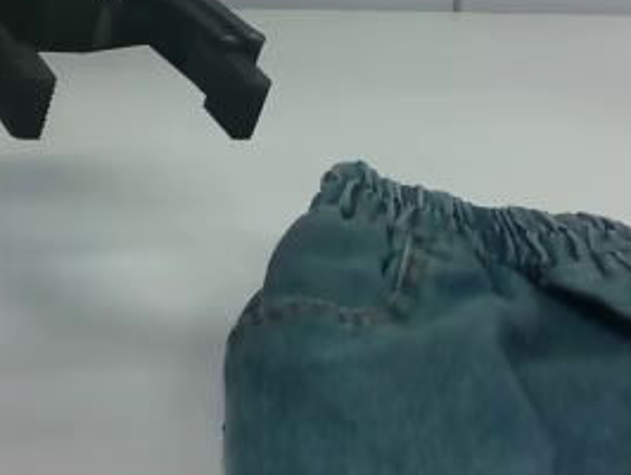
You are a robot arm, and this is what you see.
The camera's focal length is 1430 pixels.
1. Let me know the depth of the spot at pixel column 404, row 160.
65.6 centimetres
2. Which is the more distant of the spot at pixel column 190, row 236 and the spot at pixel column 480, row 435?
the spot at pixel column 190, row 236
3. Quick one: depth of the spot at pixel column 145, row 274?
53.1 centimetres
